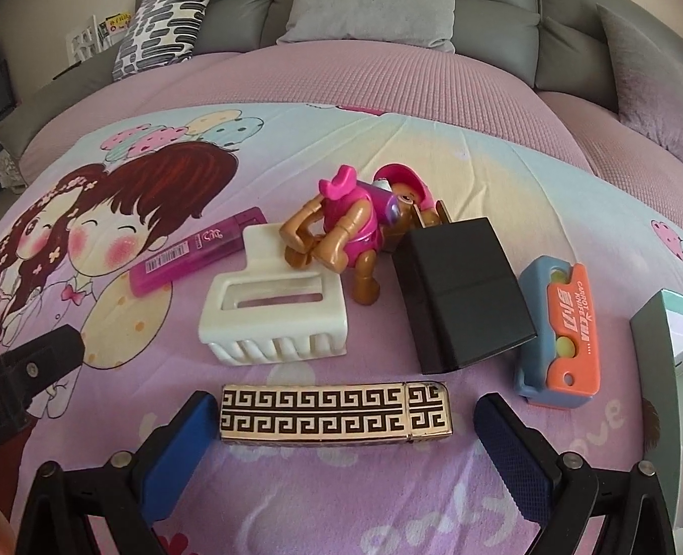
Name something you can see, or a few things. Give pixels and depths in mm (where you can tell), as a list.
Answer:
- black box (464,293): 99 mm
- teal-rimmed white tray (652,320)
- pink lighter (198,258): 142 mm

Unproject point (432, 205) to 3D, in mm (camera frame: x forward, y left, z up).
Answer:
(136, -42, 33)

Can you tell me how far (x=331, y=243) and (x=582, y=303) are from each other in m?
0.114

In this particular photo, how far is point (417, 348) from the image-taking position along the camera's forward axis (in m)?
0.115

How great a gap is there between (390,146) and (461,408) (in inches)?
7.20

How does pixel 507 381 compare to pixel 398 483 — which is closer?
pixel 398 483

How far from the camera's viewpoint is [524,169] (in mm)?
204

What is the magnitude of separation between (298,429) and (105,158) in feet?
1.076

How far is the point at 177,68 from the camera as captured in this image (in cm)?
61.9

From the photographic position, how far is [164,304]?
13.6 centimetres

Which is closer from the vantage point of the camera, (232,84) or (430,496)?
(430,496)

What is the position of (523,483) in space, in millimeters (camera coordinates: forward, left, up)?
(62, -53, -58)

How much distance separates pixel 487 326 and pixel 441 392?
0.028m

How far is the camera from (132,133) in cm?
27.3

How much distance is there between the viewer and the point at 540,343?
0.333 ft

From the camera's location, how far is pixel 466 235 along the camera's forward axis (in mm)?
108

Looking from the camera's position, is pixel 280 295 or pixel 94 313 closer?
pixel 280 295

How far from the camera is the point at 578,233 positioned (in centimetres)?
16.0
